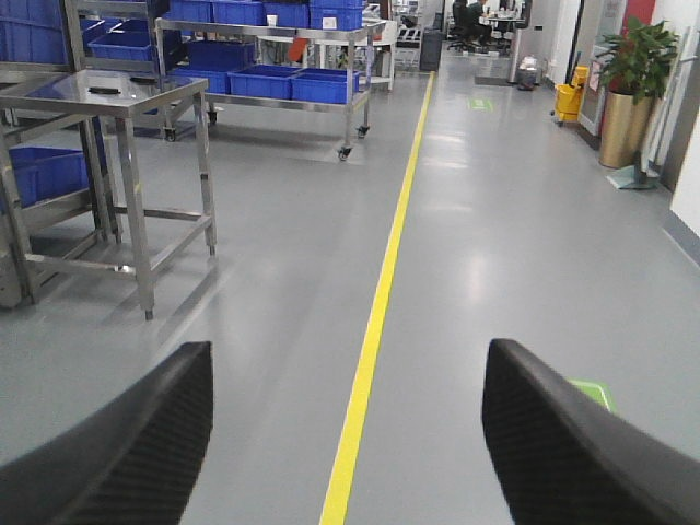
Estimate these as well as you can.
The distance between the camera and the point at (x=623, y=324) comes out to 2.11 m.
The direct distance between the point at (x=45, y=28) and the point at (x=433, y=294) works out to 1.86 m.
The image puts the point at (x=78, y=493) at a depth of 0.06 m.
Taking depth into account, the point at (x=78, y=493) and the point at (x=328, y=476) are 1.45 m apart.
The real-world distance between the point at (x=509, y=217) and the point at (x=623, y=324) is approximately 1.10 m.
